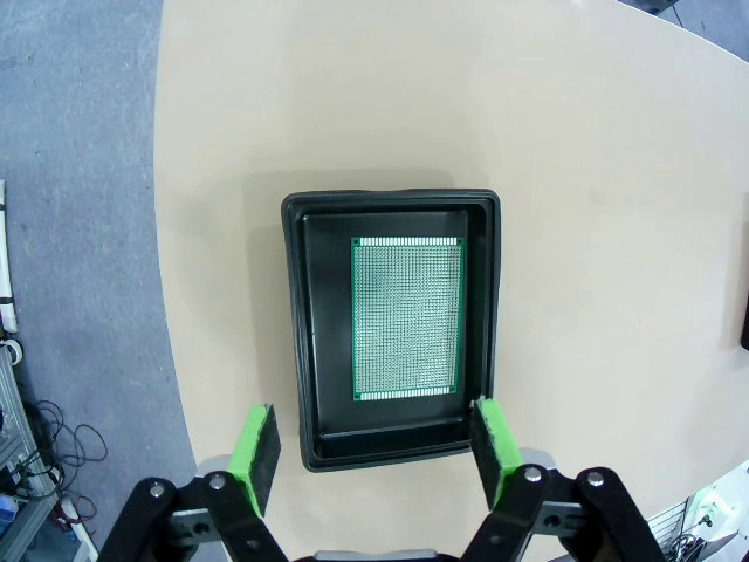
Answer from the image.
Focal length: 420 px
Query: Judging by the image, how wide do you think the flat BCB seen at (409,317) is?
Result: Something like 7.9 cm.
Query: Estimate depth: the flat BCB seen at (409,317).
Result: Roughly 29.7 cm.
